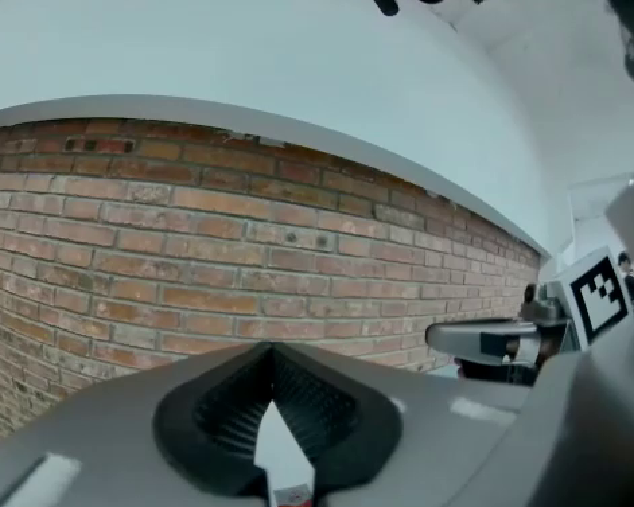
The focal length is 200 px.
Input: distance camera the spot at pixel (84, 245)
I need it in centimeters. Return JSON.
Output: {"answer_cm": 28.5}
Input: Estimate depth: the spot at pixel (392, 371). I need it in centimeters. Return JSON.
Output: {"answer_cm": 6.0}
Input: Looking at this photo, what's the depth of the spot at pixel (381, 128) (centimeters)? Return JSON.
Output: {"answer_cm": 45.1}
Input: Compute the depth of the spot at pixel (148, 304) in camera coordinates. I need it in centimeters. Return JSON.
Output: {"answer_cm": 35.8}
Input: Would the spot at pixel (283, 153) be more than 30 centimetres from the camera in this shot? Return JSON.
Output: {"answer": true}
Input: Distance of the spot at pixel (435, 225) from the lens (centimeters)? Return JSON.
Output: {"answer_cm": 73.9}
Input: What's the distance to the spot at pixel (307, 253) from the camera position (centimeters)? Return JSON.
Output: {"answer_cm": 52.1}
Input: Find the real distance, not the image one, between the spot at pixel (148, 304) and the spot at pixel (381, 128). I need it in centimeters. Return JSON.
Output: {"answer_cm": 69.6}
